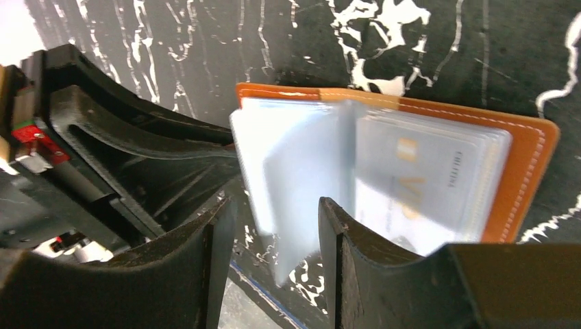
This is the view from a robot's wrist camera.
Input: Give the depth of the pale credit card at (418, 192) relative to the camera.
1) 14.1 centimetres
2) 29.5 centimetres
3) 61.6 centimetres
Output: 1
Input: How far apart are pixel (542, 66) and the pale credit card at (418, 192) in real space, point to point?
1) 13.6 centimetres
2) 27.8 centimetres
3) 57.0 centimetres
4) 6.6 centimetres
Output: 4
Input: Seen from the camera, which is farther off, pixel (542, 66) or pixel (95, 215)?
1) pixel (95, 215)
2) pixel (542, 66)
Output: 1
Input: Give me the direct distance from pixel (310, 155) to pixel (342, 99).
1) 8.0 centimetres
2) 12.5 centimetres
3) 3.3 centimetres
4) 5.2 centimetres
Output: 3
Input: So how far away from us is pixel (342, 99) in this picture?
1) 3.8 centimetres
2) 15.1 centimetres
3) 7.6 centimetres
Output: 2
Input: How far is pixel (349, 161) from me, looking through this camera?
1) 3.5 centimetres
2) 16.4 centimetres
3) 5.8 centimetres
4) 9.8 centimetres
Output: 2
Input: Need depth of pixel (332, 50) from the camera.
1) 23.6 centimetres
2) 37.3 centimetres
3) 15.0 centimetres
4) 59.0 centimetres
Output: 3
